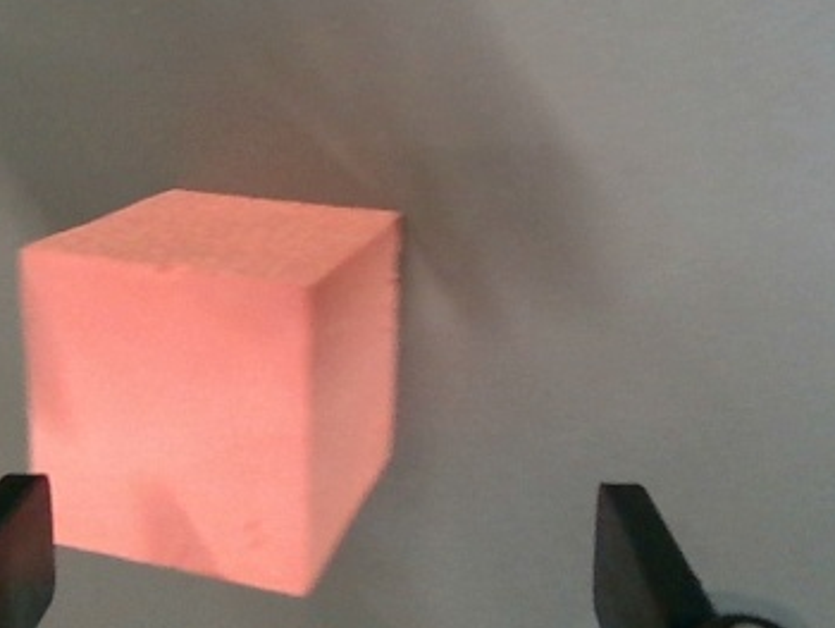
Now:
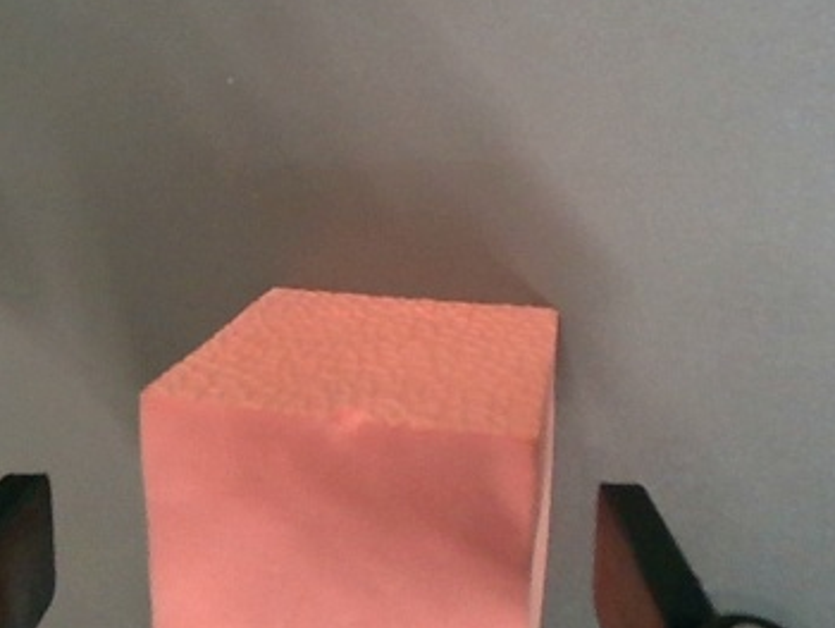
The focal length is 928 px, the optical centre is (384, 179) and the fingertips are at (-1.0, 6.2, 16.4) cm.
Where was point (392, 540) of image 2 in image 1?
[208, 363]
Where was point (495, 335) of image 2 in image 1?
[331, 226]
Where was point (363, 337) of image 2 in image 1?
[222, 223]
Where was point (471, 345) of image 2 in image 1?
[306, 231]
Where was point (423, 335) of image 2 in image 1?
[272, 223]
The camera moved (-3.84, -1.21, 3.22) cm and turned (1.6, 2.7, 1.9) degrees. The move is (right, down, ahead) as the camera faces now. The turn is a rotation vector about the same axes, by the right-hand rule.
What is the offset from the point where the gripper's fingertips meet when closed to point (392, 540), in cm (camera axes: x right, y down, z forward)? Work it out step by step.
Same point in image 1: (208, 363)
Lens distortion: small
With the camera's turn undone = (208, 363) rotated by (-1.6, -2.7, -1.9) degrees = (168, 399)
Shift in x = 168 - 392 = -224 px
Pixels from centre = 168 - 384 = -216 px
Depth = (focal length × move right - pixels from centre × move ahead) / shift = (928 × (-3.84) - (-216) × 3.22) / (-224) = (-3563.52 - (-695.52)) / (-224) = -2868 / (-224) = 12.8 cm
Right of the camera = (x - centre x) × depth / focal length = (392 - 384) × 12.8 / 928 = 0.1 cm
Down from the camera = (y - centre y) × depth / focal length = (540 - 179) × 12.8 / 928 = 5.0 cm
Offset = (right, down, depth) - fingertips = (0.1, 5.0, 12.8) - (-1.0, 6.2, 16.4) = (1.1, -1.2, -3.6) cm
Would the fingertips close on that exact spot? maybe
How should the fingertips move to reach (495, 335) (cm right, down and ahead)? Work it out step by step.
Same point in image 1: (331, 226)
Lens distortion: small
With the camera's turn undone = (331, 226) rotated by (-1.6, -2.7, -1.9) degrees = (289, 255)
Shift in x = 289 - 495 = -206 px
Pixels from centre = 289 - 384 = -95 px
Depth = (focal length × move right - pixels from centre × move ahead) / shift = (928 × (-3.84) - (-95) × 3.22) / (-206) = (-3563.52 - (-305.9)) / (-206) = -3257.62 / (-206) = 15.8 cm
Right of the camera = (x - centre x) × depth / focal length = (495 - 384) × 15.8 / 928 = 1.9 cm
Down from the camera = (y - centre y) × depth / focal length = (335 - 179) × 15.8 / 928 = 2.7 cm
Offset = (right, down, depth) - fingertips = (1.9, 2.7, 15.8) - (-1.0, 6.2, 16.4) = (2.9, -3.5, -0.6) cm
Would the fingertips close on that exact spot? no
